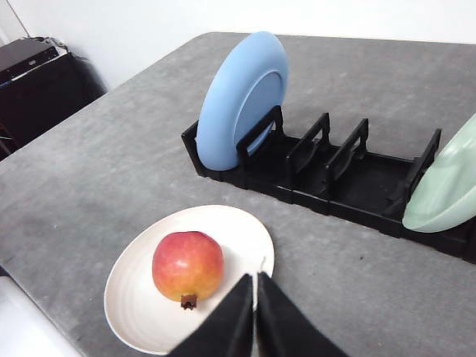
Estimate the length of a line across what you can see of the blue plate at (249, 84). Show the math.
True span ≈ 18.2 cm
Edges: (199, 156), (280, 43)
Apparent span = √((280 − 199)² + (156 − 43)²) = 139 px
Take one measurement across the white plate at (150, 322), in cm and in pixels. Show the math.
True span ≈ 20.1 cm
Edges: (110, 325), (255, 218)
Apparent span = √((255 − 110)² + (325 − 218)²) = 180 px
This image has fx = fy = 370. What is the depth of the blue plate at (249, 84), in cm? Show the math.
Depth = focal length × true span / apparent span = 370 × 18.2 / 139 = 48.4 cm
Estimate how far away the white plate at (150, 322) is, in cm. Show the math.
Depth = focal length × true span / apparent span = 370 × 20.1 / 180 = 41.3 cm
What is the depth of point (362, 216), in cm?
43.9
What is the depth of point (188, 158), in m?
0.636
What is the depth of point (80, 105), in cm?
172.0
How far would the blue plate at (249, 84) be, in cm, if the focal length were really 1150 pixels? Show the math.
Depth = focal length × true span / apparent span = 1150 × 18.2 / 139 = 150.6 cm
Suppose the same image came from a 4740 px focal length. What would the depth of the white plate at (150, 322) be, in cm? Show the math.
Depth = focal length × true span / apparent span = 4740 × 20.1 / 180 = 529.3 cm
